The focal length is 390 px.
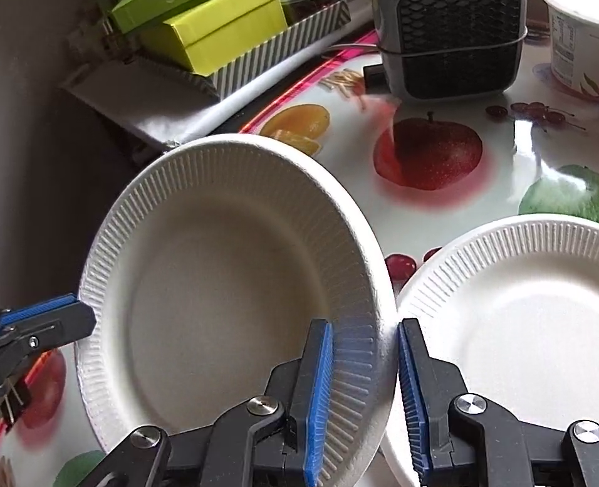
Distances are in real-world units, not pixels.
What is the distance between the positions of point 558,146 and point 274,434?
0.918 feet

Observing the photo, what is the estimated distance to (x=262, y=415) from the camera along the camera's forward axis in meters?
0.08

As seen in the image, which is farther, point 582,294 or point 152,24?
point 152,24

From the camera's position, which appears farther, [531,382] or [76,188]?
[76,188]

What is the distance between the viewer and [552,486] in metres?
0.06

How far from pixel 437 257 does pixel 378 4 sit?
184 millimetres

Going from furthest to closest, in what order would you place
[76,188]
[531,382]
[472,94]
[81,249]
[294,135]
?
[81,249] > [76,188] > [294,135] > [472,94] > [531,382]

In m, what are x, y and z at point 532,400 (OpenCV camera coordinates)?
(0.109, 0.078, 0.150)

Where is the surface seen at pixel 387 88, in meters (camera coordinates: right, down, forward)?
(0.079, -0.145, 0.335)

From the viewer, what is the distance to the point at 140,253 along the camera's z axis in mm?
185

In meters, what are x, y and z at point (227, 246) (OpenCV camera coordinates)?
(-0.032, 0.001, 0.166)

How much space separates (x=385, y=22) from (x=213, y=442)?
10.75 inches

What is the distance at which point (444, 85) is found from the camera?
0.896 ft

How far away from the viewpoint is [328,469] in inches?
4.13

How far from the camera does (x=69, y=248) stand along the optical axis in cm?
103.3

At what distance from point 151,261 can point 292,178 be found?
8.6 centimetres

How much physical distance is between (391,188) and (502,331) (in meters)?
0.13

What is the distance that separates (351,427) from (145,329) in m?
0.11

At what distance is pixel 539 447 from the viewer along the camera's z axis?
6.3cm

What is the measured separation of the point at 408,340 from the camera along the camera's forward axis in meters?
0.10

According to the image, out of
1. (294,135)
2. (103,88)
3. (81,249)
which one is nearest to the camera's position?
(294,135)

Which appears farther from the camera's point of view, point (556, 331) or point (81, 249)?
point (81, 249)

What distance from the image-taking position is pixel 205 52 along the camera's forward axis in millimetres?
417
